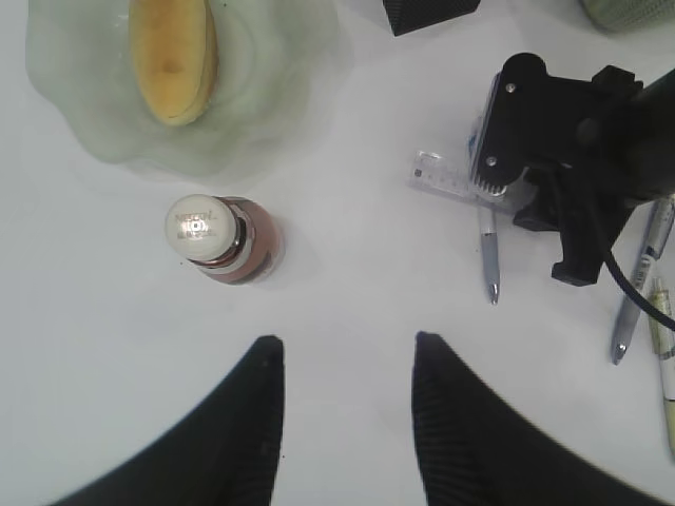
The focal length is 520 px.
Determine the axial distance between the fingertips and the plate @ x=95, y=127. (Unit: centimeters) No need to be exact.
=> 28 centimeters
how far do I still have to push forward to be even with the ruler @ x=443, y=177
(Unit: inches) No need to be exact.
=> 12 inches
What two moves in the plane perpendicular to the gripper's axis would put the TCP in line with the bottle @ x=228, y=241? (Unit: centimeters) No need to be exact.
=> 6 centimeters left; 2 centimeters down
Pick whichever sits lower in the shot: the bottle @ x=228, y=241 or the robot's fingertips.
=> the robot's fingertips
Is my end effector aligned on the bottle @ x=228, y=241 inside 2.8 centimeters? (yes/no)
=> no
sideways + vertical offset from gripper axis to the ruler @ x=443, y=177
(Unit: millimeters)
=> 81 millimeters right; 34 millimeters down
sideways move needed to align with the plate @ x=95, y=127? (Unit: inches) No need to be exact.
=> 7 inches left
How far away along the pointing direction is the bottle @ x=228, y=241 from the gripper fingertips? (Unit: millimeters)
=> 137 millimeters
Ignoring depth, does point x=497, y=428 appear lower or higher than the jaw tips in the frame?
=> lower
